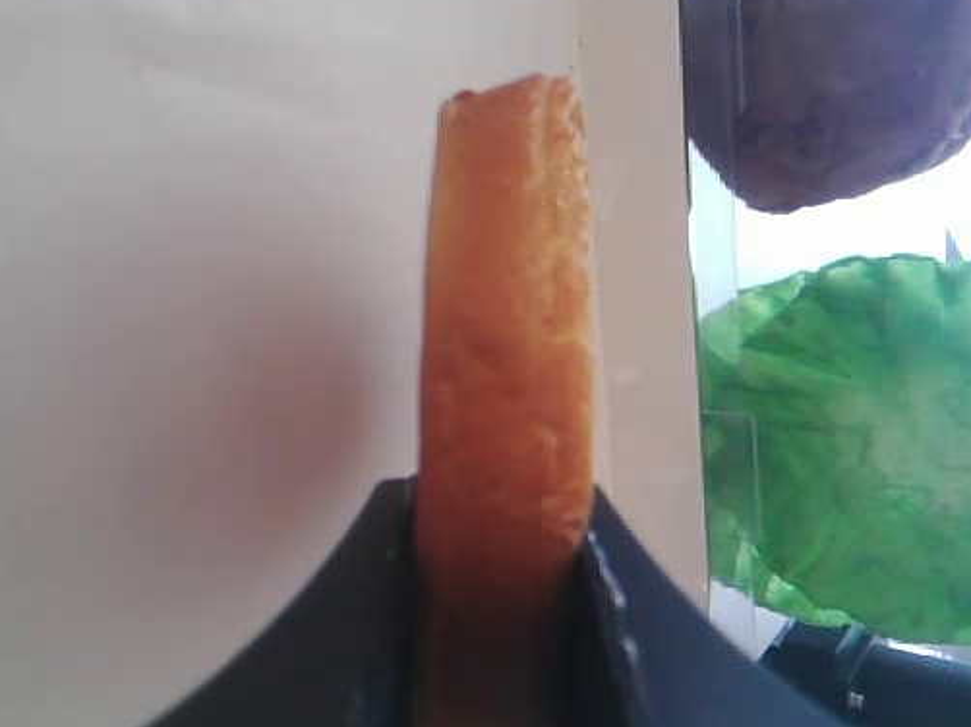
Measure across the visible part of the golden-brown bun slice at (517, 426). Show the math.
Actual size ≈ 1.7 cm
Endpoints: (422, 425), (590, 428)
Apparent size = √((590 - 422)² + (428 - 425)²) = 168 px
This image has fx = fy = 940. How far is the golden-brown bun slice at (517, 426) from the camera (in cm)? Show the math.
Depth = focal length × actual size / apparent size = 940 × 1.7 / 168 = 9.5 cm
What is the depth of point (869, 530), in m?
0.28
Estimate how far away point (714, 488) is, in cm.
28.3
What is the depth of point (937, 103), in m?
0.22
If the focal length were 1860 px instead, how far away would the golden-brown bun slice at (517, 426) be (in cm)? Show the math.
Depth = focal length × actual size / apparent size = 1860 × 1.7 / 168 = 18.8 cm
